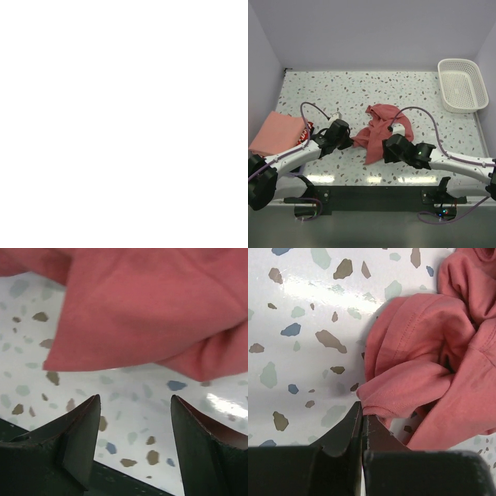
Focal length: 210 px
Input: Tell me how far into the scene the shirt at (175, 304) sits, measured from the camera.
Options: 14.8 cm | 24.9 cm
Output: 14.8 cm
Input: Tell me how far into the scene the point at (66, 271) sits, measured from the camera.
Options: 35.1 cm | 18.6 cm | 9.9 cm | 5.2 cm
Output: 18.6 cm
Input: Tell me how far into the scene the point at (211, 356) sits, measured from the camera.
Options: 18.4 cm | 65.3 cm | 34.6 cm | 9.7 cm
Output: 18.4 cm
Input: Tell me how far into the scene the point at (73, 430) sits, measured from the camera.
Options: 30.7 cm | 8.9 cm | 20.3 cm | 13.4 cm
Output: 8.9 cm
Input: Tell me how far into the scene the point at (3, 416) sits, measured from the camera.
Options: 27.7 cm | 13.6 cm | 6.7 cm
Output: 27.7 cm
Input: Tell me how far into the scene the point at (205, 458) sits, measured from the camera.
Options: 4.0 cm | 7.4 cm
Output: 7.4 cm
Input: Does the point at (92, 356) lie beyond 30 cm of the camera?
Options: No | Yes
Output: No
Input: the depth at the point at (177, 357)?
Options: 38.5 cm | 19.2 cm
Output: 19.2 cm
